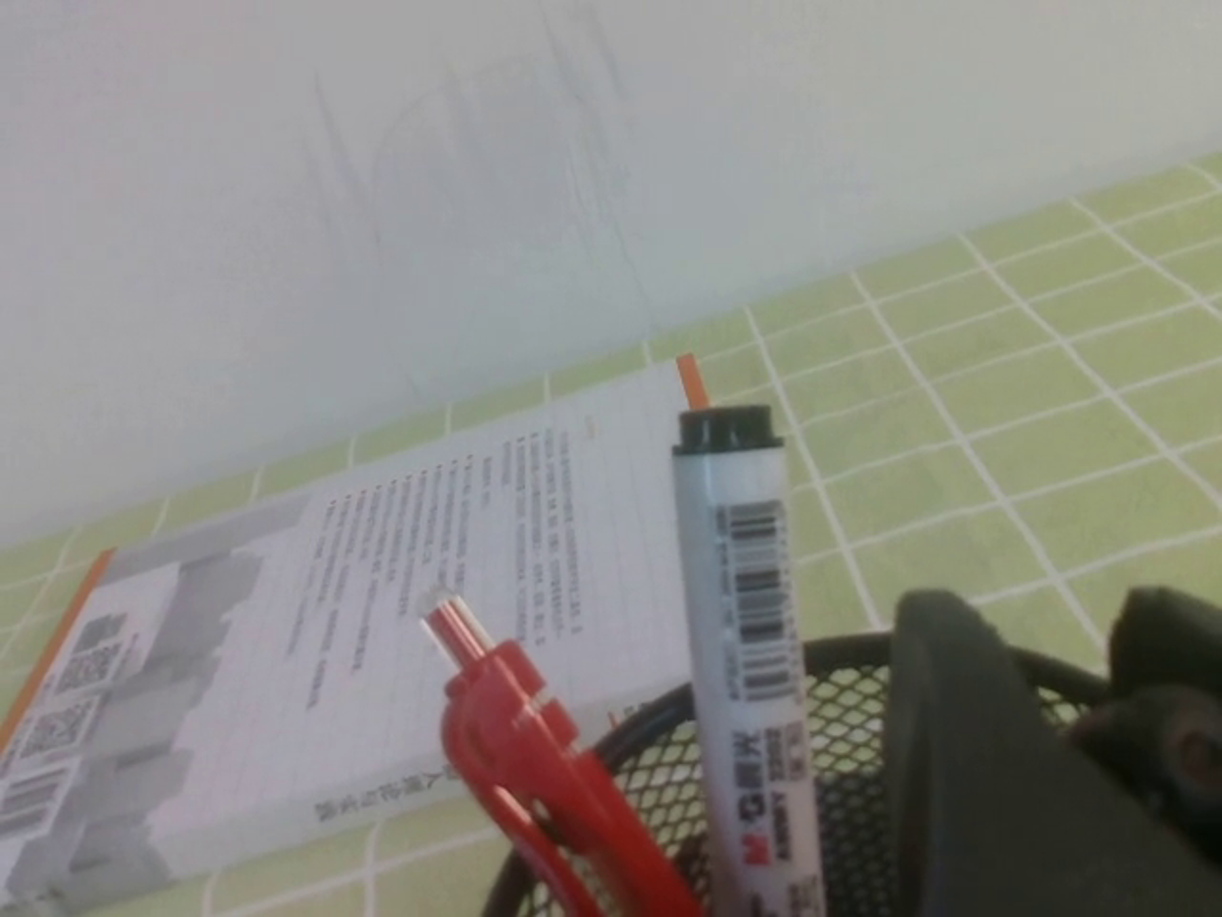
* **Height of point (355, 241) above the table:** 8.6 centimetres.
